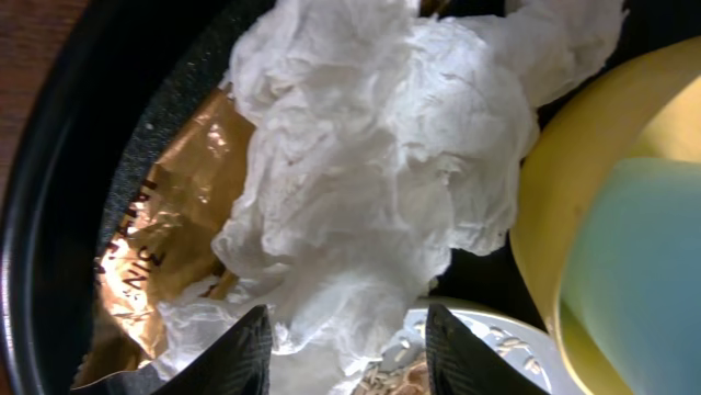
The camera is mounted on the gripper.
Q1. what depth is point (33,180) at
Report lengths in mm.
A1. 94 millimeters.

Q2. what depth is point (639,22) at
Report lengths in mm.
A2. 113 millimeters.

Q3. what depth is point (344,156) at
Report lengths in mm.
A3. 75 millimeters.

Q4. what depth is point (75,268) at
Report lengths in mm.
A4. 115 millimeters.

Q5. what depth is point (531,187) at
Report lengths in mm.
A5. 111 millimeters.

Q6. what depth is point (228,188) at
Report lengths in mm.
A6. 114 millimeters.

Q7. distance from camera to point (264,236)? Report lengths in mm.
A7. 83 millimeters.

